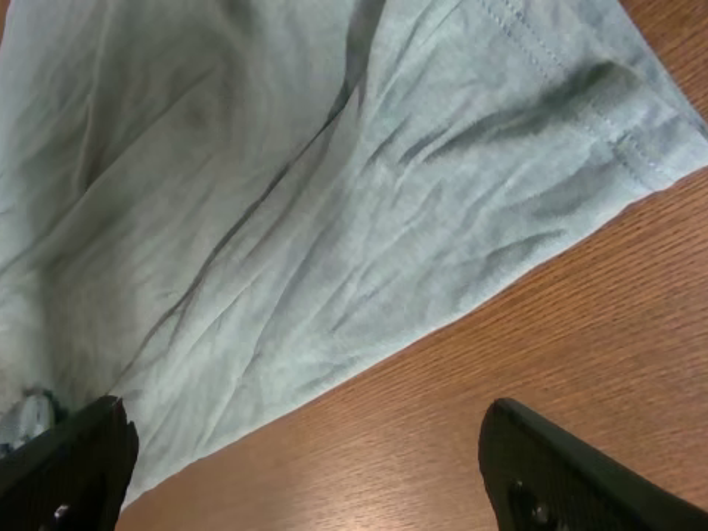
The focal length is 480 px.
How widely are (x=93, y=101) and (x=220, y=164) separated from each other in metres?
0.106

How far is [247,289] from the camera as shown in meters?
0.278

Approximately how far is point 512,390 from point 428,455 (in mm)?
62

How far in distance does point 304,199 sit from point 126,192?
0.134 m

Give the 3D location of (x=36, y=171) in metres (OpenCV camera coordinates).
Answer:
(-0.236, -0.070, 0.331)

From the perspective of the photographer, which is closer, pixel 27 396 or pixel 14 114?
pixel 14 114

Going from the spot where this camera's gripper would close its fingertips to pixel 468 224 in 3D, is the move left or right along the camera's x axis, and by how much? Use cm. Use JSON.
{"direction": "right", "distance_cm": 6.0}

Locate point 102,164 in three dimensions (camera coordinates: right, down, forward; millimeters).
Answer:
(-167, -67, 300)

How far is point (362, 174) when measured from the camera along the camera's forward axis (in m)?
0.230

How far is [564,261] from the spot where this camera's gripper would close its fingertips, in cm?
15.4

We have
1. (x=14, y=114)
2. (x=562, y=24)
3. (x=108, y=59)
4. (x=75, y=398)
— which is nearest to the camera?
(x=562, y=24)

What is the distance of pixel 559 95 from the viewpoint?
0.189 meters

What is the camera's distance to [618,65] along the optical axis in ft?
0.584

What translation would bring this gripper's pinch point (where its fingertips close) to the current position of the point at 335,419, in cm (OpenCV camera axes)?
(-0.1, 5.6, 18.6)

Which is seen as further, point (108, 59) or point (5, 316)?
point (5, 316)

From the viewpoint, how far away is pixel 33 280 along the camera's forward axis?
14.55 inches

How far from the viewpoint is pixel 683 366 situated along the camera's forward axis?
202mm

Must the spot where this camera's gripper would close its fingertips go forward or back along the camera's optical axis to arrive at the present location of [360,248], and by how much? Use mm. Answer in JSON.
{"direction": "forward", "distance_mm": 146}

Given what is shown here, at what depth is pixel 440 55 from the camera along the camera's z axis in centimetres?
20.1

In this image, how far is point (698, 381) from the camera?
0.660 feet

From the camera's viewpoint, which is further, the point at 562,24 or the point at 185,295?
the point at 185,295

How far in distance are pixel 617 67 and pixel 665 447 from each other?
155 mm

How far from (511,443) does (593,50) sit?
0.151 m

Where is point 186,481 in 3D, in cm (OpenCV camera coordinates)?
(-12.9, 16.6, 35.6)

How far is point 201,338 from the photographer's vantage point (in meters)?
0.303

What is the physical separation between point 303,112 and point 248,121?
0.034 m

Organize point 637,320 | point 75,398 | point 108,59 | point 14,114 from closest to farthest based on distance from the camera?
point 637,320, point 108,59, point 14,114, point 75,398
